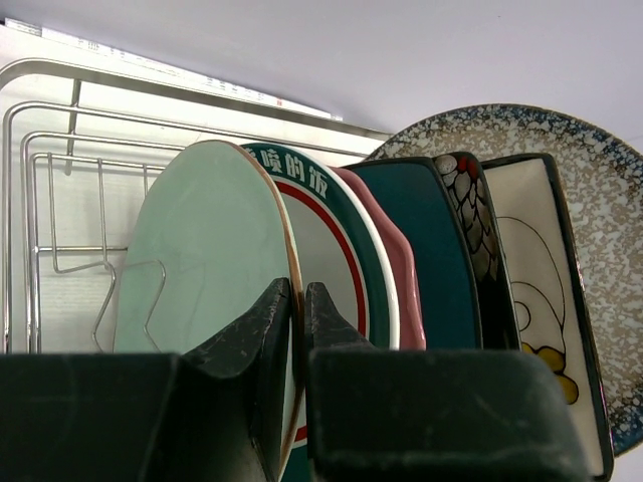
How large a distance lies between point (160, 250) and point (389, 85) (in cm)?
30.4

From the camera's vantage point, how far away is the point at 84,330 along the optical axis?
276mm

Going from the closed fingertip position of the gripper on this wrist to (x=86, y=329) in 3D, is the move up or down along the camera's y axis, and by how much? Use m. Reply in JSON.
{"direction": "down", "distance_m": 0.044}

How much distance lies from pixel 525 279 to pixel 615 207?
0.072m

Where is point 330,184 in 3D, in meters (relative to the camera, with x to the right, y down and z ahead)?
(0.008, -0.030, 0.193)

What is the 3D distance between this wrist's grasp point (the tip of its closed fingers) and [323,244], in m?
0.052

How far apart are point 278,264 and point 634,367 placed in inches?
9.46

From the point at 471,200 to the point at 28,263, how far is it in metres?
0.287

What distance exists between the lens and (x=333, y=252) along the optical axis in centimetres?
19.3

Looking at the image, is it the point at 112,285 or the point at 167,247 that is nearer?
the point at 167,247

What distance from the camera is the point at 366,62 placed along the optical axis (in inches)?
14.84

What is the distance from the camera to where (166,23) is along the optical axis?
307 mm

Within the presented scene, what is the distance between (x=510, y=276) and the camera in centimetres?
27.0

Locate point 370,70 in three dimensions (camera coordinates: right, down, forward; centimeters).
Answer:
(5.6, -17.3, 39.1)

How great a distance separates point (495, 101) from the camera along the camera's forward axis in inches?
18.00

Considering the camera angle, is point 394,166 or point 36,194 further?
point 36,194

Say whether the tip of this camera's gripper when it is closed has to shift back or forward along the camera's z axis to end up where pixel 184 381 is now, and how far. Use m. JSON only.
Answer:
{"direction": "back", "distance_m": 0.108}

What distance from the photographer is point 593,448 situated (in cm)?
2.9

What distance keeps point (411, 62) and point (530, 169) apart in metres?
0.182

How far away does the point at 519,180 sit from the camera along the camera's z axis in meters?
0.266

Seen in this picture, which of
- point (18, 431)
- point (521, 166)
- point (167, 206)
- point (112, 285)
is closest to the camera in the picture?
point (18, 431)

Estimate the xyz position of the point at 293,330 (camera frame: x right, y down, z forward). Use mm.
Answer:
(-7, 29, 131)

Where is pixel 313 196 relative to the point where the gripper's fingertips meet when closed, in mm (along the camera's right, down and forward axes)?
(5, -41, 52)

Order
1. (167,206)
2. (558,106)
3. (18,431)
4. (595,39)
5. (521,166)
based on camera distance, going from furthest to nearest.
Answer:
(558,106)
(595,39)
(521,166)
(167,206)
(18,431)

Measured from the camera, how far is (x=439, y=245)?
23.2 cm

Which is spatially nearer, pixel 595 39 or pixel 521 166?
pixel 521 166

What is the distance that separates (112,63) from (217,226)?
0.689ft
